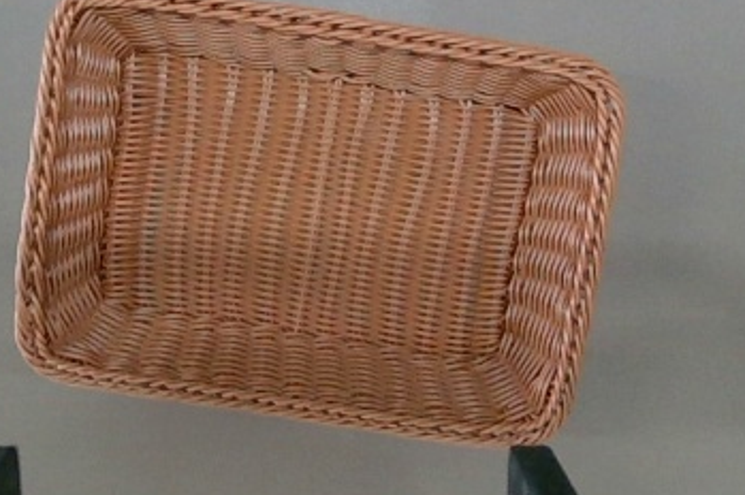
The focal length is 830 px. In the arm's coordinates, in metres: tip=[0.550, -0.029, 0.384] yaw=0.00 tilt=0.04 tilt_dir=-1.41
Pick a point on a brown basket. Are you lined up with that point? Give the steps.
Brown basket: pixel (299, 212)
Where the gripper would land: (299, 170)
Gap right in the picture ≈ 0.000 m
Gap up in the picture ≈ -0.029 m
Picture right, in the arm's axes = (cos(yaw), sin(yaw)) = (cos(0.00), sin(0.00)) = (1.000, 0.000)
Picture up, in the arm's axes = (-sin(yaw), cos(yaw)) = (0.000, 1.000)
Move = gap right * picture right + gap up * picture up = 0.000 * (1.000, 0.000) + (-0.029) * (0.000, 1.000) = (0.000, -0.029) m
Target = tip + move = (0.550, -0.029) + (0.000, -0.029) = (0.550, -0.058) m
Length of the move = sqrt(0.000^2 + (-0.029)^2) = 0.029 m
Lined up (within 0.02 m)? 0.029 >= 0.02, so no
